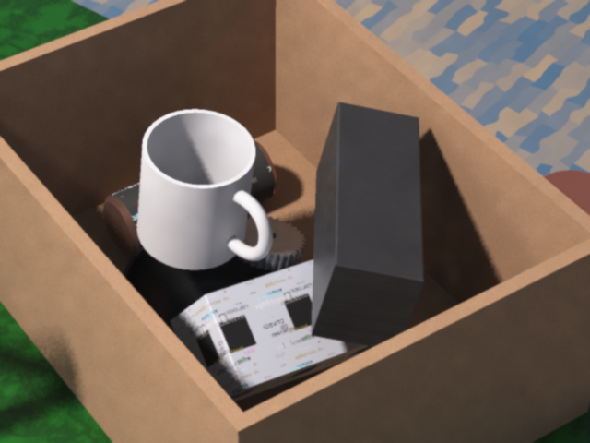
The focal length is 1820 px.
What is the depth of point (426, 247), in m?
1.40
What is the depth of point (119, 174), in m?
1.47
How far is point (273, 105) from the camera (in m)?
1.53
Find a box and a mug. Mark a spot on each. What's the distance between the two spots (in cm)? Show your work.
Box: at (260, 333), depth ≈ 124.7 cm
Mug: at (196, 210), depth ≈ 128.5 cm
Offset in the image plane ≈ 9.6 cm
Depth offset = 128.5 - 124.7 = 3.8 cm
Total distance = √(offset in the image plane² + depth offset²) = √(9.6² + 3.8²) = 10.3 cm
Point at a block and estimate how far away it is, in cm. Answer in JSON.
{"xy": [367, 227], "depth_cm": 121.7}
